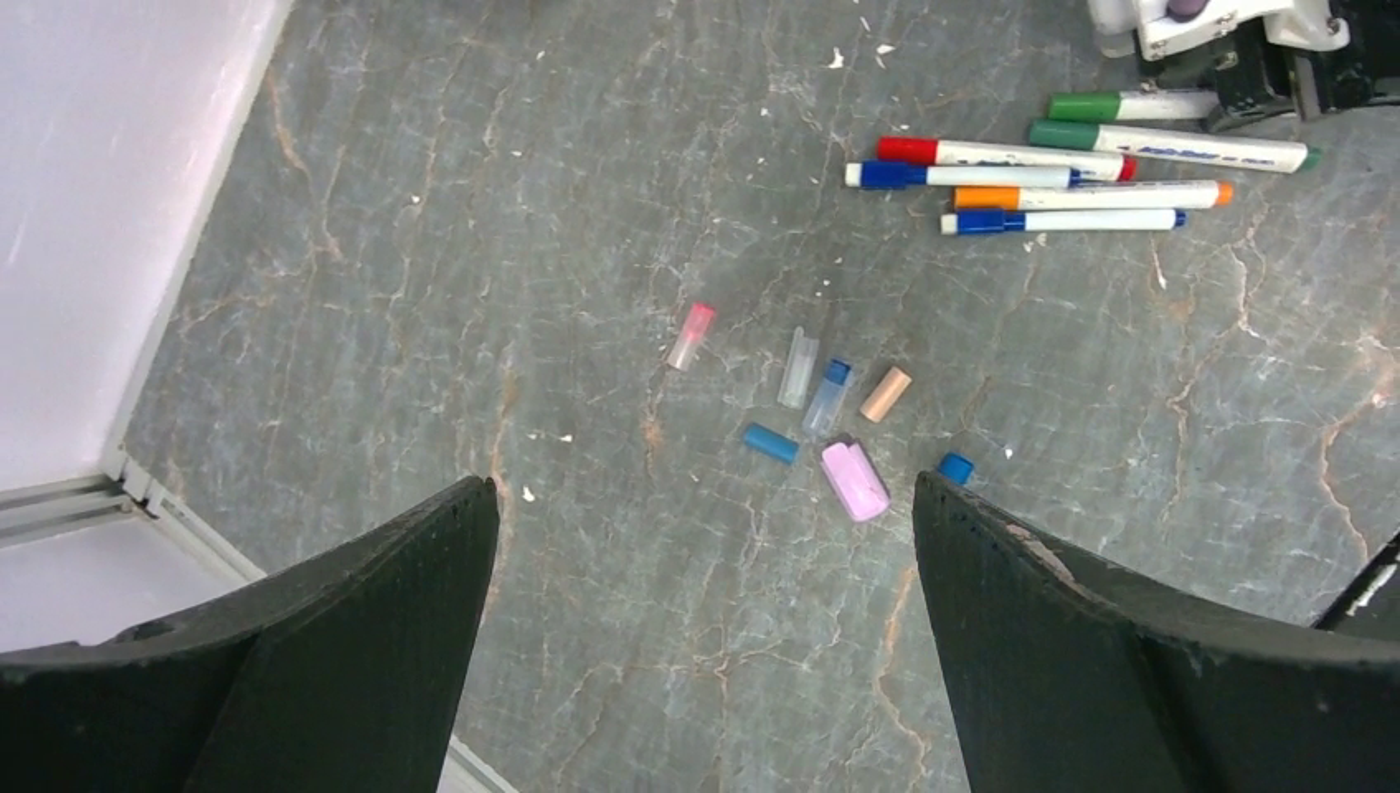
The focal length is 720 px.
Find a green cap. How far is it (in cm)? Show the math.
Pixel: (1052, 132)
Opposite edges: (1031, 131), (1096, 138)
Size in pixels = √((1096 − 1031)² + (138 − 131)²) = 65 px
True size ≈ 3.0 cm
Depth = focal length × true size ÷ size in pixels = 720 × 3.0 ÷ 65 = 33.2 cm
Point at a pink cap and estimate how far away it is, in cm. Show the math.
Pixel: (862, 494)
Opposite edges: (834, 443), (875, 516)
Size in pixels = √((875 − 834)² + (516 − 443)²) = 84 px
True size ≈ 4.5 cm
Depth = focal length × true size ÷ size in pixels = 720 × 4.5 ÷ 84 = 38.6 cm
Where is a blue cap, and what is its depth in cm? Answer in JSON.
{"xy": [837, 370], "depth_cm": 38.5}
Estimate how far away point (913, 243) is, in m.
0.38
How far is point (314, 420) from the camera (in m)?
0.50
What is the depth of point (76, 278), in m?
0.49
